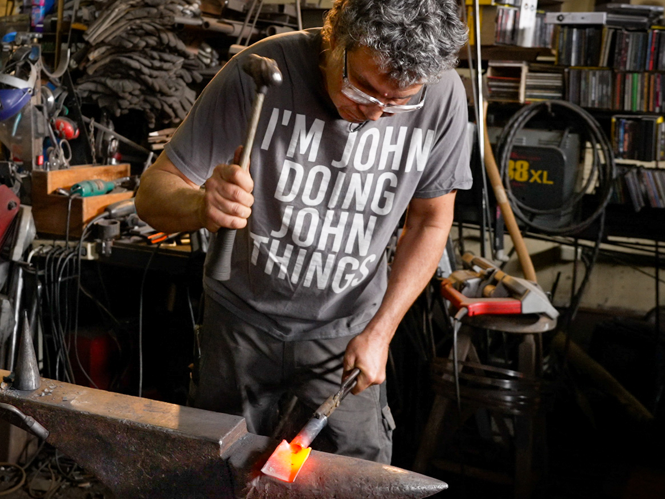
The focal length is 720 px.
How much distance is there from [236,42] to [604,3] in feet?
7.06

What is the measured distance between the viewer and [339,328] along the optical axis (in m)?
1.58

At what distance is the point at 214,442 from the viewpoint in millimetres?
1076

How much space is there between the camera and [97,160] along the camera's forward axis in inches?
137

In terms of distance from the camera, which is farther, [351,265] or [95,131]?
[95,131]

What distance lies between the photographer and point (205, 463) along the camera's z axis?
110cm

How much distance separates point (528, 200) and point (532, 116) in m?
0.39

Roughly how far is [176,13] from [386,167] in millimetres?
2299

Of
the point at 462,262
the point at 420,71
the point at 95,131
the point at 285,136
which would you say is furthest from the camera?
the point at 95,131

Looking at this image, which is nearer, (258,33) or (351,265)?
(351,265)

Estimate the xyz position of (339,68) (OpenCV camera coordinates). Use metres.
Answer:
(0.01, -0.33, 1.32)

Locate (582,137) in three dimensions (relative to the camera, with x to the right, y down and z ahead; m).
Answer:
(1.11, -0.50, 3.24)

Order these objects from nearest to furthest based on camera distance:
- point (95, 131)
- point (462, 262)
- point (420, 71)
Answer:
point (420, 71) → point (462, 262) → point (95, 131)

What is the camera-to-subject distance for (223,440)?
42.7 inches

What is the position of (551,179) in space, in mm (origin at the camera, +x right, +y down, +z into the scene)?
(949, -302, 3167)

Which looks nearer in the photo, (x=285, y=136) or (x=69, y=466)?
(x=285, y=136)

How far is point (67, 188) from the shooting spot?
119 inches

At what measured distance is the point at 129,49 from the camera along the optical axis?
3.39 meters

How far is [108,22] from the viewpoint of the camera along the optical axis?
11.0 ft

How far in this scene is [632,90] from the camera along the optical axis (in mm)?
3291

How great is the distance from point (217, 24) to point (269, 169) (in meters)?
2.33

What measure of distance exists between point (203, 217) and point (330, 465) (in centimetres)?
43

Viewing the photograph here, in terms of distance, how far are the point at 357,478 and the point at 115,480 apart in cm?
41
